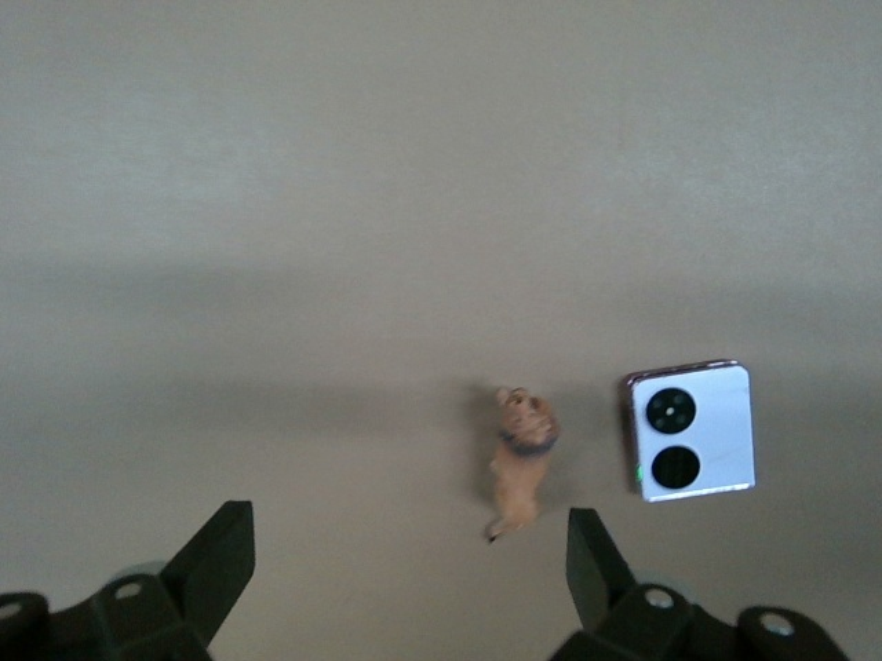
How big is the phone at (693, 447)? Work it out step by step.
Real span ≈ 9.0 cm
Edge pixels: (682, 366), (700, 494)
Span in the image = √((700 − 682)² + (494 − 366)²) = 129 px
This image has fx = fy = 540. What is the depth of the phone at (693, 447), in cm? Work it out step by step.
Distance from the camera = focal length × real span / span in the image = 540 × 9.0 / 129 = 37.7 cm
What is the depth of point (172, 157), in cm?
33.4
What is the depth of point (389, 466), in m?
0.37
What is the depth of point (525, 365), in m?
0.35
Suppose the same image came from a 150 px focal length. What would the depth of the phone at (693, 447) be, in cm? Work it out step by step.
Distance from the camera = focal length × real span / span in the image = 150 × 9.0 / 129 = 10.5 cm
